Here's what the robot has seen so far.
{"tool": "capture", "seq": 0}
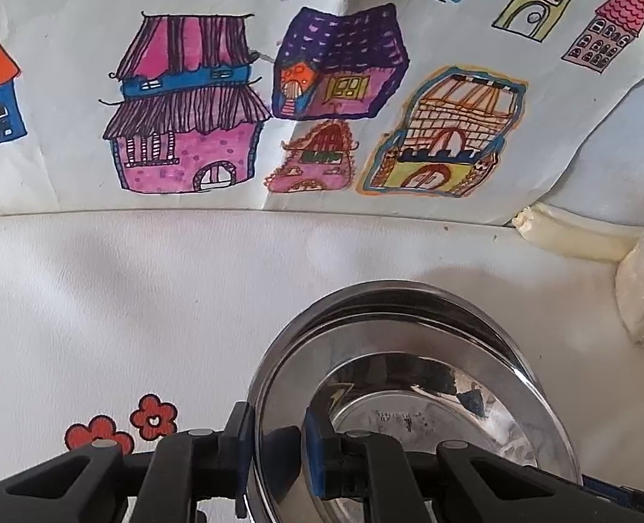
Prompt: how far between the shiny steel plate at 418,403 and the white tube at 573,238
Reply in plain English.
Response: The distance is about 21.7 cm.

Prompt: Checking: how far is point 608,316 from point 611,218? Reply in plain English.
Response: They're about 9.5 cm apart.

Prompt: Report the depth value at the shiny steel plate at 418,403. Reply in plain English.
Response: That's 18.7 cm.

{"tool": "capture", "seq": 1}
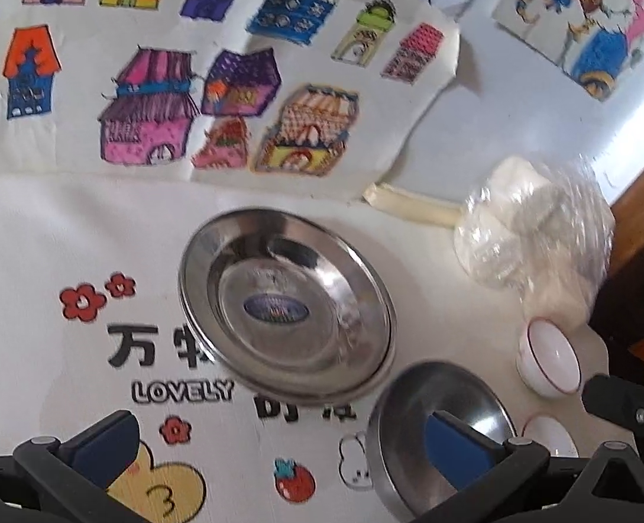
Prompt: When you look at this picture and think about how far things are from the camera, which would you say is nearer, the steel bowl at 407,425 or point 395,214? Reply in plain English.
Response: The nearer one is the steel bowl at 407,425.

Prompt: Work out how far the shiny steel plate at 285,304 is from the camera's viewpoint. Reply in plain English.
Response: The camera is 33.2 cm from the shiny steel plate at 285,304.

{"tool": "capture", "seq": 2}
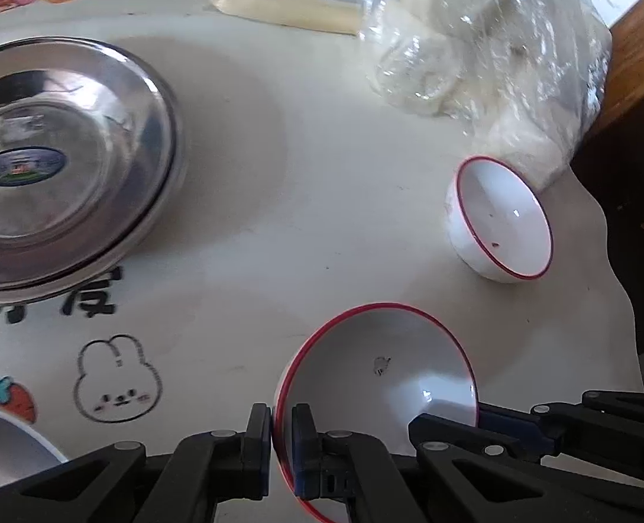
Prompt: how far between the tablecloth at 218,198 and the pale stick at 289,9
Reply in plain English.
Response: ~17.9 cm

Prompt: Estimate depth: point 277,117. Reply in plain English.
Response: About 28.1 cm.

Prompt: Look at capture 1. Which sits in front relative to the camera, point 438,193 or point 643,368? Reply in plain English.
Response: Point 438,193 is in front.

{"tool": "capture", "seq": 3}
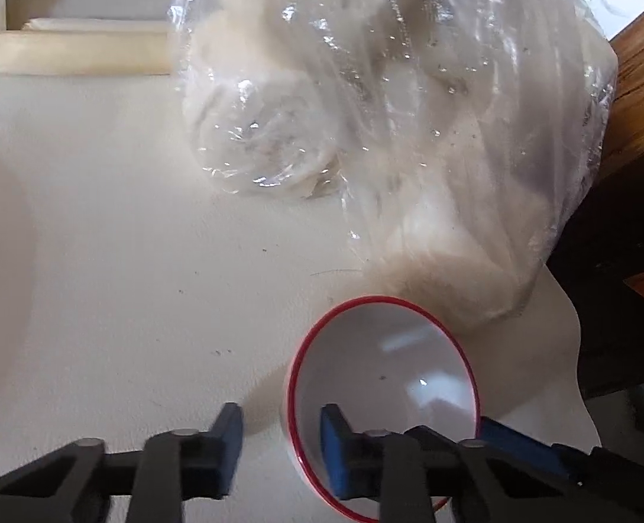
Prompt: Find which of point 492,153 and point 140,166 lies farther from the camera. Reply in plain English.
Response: Point 140,166 is further.

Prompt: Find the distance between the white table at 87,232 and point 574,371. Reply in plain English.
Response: 31.0 cm

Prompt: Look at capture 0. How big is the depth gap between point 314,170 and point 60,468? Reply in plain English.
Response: Point 314,170 is 17.1 cm farther back.

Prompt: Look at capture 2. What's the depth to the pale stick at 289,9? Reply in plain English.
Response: It's 30.6 cm away.

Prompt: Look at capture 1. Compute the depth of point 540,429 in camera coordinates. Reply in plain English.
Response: It's about 34.6 cm away.

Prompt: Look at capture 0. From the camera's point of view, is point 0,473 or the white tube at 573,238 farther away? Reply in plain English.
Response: The white tube at 573,238, I'd say.

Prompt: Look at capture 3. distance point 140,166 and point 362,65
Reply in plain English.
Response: It's about 11.1 cm.

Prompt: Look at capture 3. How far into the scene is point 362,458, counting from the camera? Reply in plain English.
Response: It's about 9.8 cm away.

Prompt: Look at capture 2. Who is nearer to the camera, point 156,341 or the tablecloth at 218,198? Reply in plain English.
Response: Closer: point 156,341

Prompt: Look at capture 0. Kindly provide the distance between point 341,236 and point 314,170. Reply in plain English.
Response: ~4.6 cm

